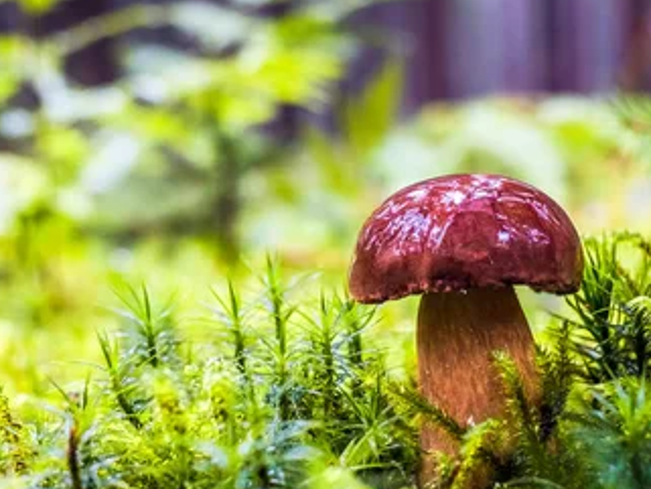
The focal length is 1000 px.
Q1. Let's figure out how wide the mushroom is. (in cm)
A1. about 6.4 centimetres

Q2. Report the depth value at the mushroom. (in cm)
A2. about 27.7 centimetres

